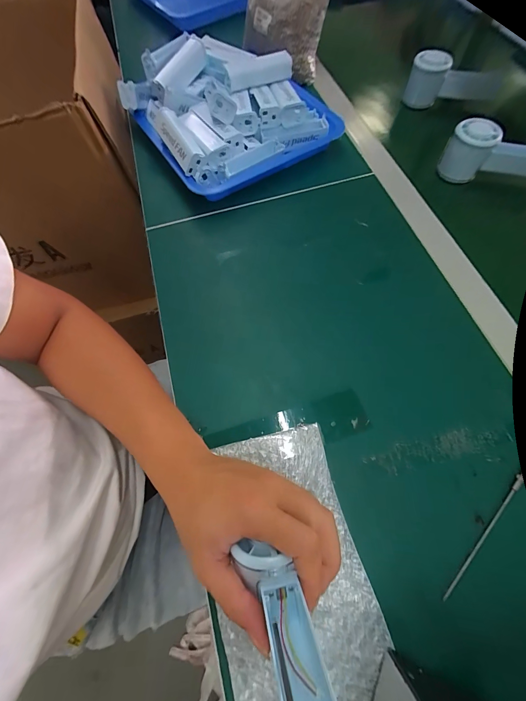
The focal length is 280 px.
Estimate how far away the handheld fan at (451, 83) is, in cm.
51.9
